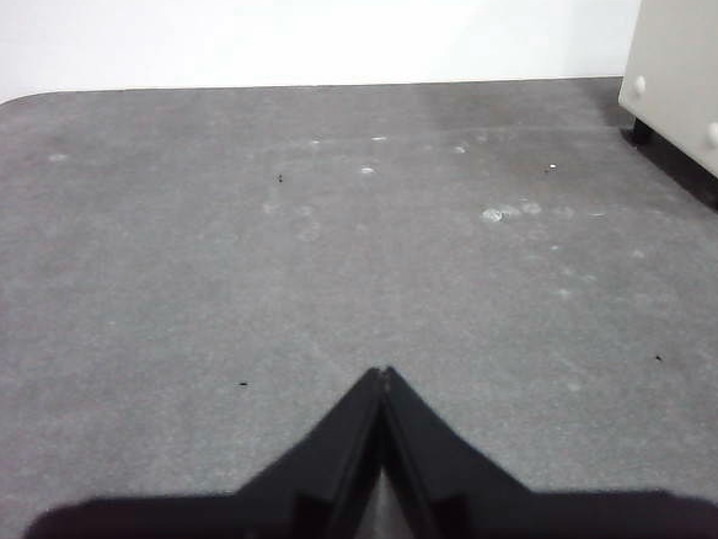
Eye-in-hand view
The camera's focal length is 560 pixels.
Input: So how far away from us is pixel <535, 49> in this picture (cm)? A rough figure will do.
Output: 70 cm
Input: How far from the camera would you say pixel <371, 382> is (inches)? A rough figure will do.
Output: 5 in
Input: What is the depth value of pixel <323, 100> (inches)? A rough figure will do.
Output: 26 in
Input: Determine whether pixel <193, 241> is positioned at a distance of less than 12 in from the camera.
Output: no
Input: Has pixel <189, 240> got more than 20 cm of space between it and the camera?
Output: yes
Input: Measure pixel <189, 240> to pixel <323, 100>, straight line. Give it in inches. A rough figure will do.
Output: 13 in
